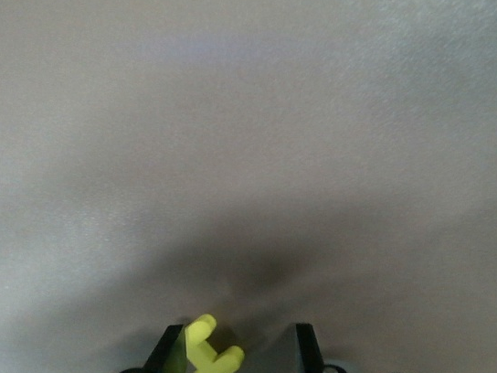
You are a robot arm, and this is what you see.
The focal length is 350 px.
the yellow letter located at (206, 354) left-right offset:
15 mm to the left.
